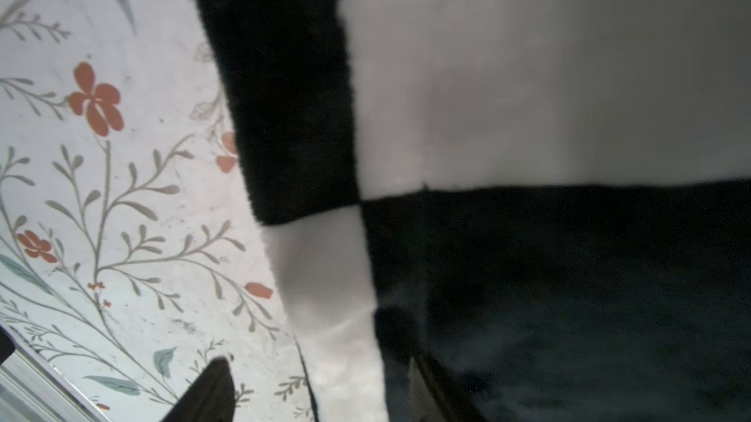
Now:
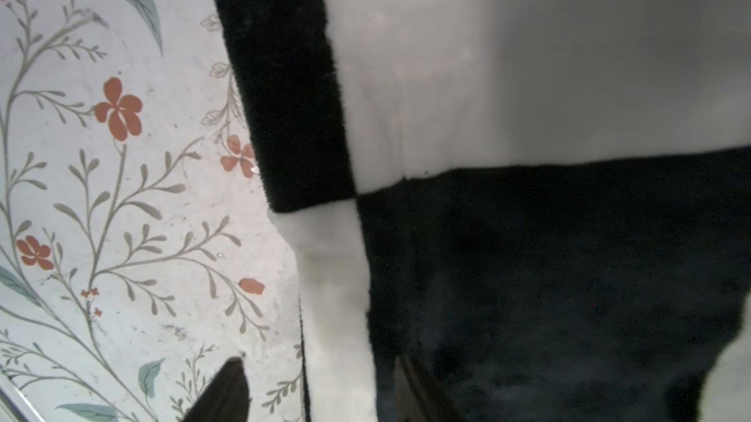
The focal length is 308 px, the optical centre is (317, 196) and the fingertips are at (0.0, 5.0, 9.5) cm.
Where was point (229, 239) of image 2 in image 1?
[232, 243]
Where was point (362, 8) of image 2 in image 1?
out of view
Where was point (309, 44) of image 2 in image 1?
[313, 27]
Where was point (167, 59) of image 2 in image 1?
[142, 39]
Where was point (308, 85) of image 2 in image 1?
[309, 80]
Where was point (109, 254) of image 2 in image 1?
[109, 252]
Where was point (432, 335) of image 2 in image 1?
[455, 358]
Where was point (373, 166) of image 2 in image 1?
[386, 172]
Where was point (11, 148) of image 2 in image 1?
out of view
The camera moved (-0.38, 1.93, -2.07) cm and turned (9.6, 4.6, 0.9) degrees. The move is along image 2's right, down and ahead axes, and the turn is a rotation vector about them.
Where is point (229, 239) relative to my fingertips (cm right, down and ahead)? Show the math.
Same point in image 1: (232, 243)
Lens distortion: small
Without the rotation = (232, 243) rotated by (-9.6, -4.6, -0.9) degrees = (202, 301)
Shift in y = 301 - 239 = 62 px
Pixels from centre = 301 - 196 = 105 px
Depth = (focal length * move down - pixels from centre * move ahead) / shift = (308 * 1.93 - 105 * (-2.07)) / 62 = (594.44 - (-217.35)) / 62 = 811.79 / 62 = 13.1 cm
Right of the camera = (x - centre x) * depth / focal length = (229 - 317) * 13.1 / 308 = -3.7 cm
Down from the camera = (y - centre y) * depth / focal length = (239 - 196) * 13.1 / 308 = 1.8 cm
Offset = (right, down, depth) - fingertips = (-3.7, 1.8, 13.1) - (0.0, 5.0, 9.5) = (-3.7, -3.2, 3.6) cm
Between the fingers? no
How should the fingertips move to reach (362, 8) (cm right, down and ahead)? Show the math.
Same point in image 1: out of view, so can't triangulate
Depth by eye: about 8.9 cm
Right of the camera: about 1.3 cm
Down from the camera: about -5.1 cm
Offset = (right, down, depth) - fingertips = (1.3, -5.1, 8.9) - (0.0, 5.0, 9.5) = (1.3, -10.1, -0.6) cm
Between the fingers? no
